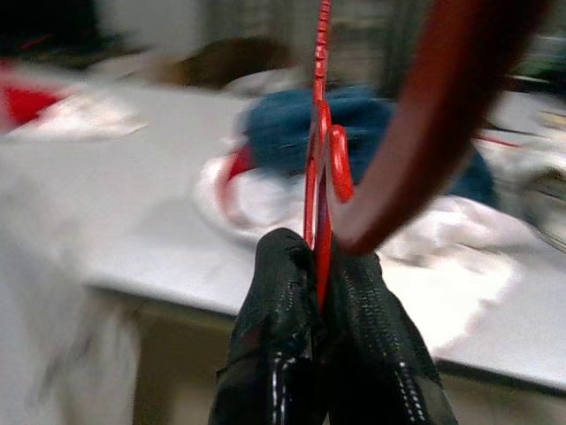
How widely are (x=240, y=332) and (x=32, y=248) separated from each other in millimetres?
362

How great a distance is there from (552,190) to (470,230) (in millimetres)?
127

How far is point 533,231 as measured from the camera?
0.390 metres

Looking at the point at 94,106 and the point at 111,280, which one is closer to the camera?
the point at 111,280

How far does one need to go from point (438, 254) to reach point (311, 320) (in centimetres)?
28.7

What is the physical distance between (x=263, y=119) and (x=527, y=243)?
31.1cm

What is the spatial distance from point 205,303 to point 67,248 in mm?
158

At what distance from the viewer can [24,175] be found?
18.41 inches

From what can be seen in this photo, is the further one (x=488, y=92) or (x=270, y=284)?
(x=270, y=284)

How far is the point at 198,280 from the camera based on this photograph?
12.53 inches

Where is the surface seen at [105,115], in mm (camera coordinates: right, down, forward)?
(-336, -183, 672)

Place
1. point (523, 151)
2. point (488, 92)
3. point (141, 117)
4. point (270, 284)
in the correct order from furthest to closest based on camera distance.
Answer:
point (141, 117) → point (523, 151) → point (270, 284) → point (488, 92)

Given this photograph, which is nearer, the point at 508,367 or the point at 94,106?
the point at 508,367

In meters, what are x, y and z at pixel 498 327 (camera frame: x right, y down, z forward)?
(0.175, 0.093, 0.287)

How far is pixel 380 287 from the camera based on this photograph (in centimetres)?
6.8

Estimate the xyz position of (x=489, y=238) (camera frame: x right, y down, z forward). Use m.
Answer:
(0.202, 0.026, 0.345)

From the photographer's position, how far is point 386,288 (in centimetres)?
6.9

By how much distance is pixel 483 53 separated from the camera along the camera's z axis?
0.133ft

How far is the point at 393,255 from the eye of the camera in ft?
1.083

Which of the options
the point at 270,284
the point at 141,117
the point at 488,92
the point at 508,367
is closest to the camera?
the point at 488,92

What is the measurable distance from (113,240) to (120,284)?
6.8cm

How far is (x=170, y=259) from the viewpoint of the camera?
34.0 cm

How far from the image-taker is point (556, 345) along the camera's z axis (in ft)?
0.904
